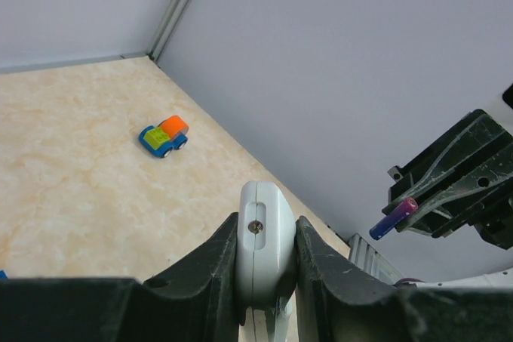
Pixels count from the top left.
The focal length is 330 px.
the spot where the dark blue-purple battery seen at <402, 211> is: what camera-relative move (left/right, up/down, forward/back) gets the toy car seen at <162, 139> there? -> Right: 287 mm / down: 98 mm / back: 362 mm
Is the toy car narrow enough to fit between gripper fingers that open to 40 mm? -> No
